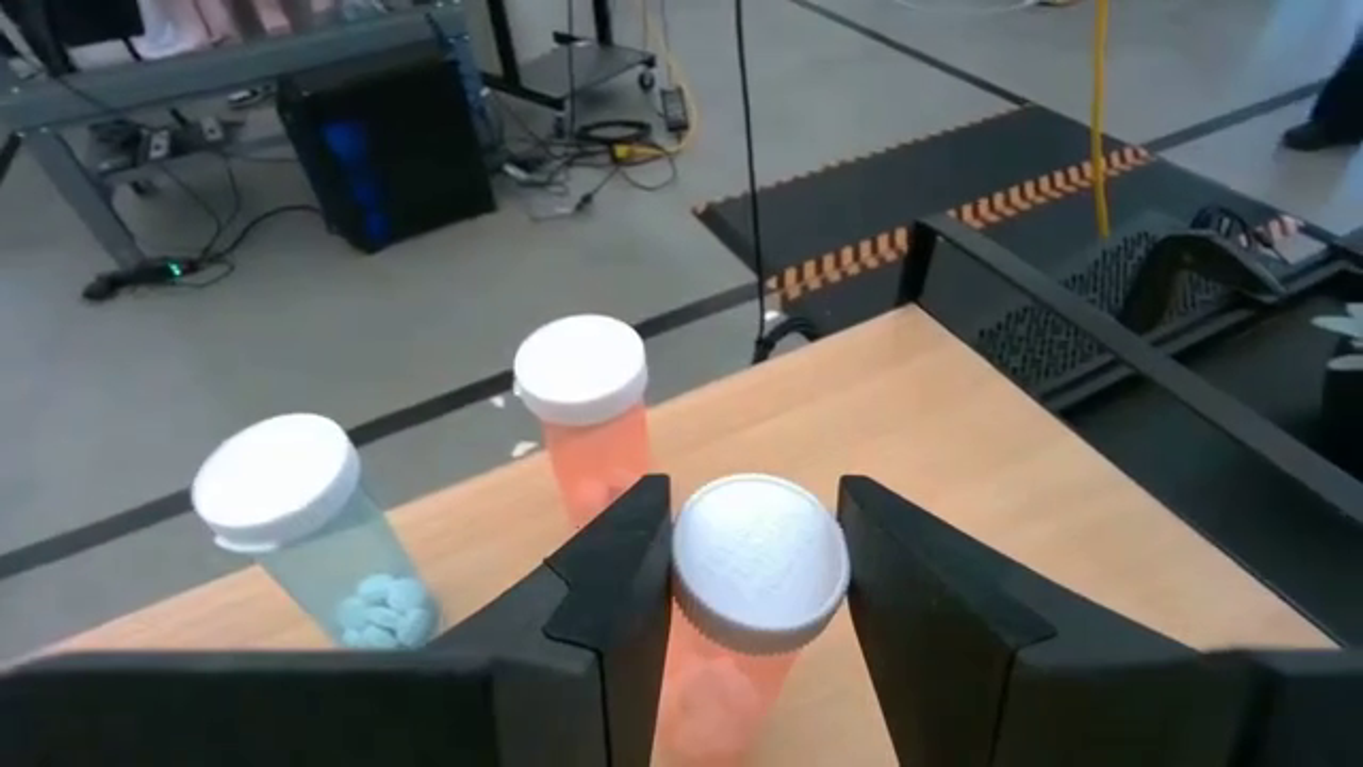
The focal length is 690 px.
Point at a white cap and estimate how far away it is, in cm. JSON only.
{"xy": [759, 546], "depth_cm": 9.4}
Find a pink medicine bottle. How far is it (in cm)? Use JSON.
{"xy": [580, 365], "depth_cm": 13.9}
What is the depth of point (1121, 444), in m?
0.381
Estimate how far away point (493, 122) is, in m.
2.391
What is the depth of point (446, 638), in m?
0.062
